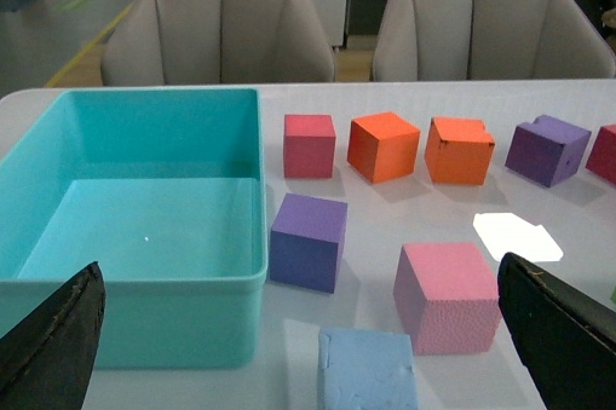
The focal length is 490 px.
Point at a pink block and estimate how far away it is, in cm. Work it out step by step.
Location: (444, 292)
Edge pixels: (447, 243), (447, 353)
Size in the image = 353 − 243 = 110 px
True size ≈ 8.4 cm
Depth = focal length × true size ÷ size in the image = 490 × 8.4 ÷ 110 = 37.4 cm
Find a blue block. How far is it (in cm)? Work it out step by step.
Location: (367, 385)
Edge pixels: (318, 383), (414, 383)
Size in the image = 414 − 318 = 96 px
True size ≈ 5.6 cm
Depth = focal length × true size ÷ size in the image = 490 × 5.6 ÷ 96 = 28.6 cm
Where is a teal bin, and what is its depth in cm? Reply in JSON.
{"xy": [136, 180], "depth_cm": 59.4}
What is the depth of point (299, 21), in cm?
98.0
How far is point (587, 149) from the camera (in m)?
0.631
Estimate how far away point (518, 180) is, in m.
0.587
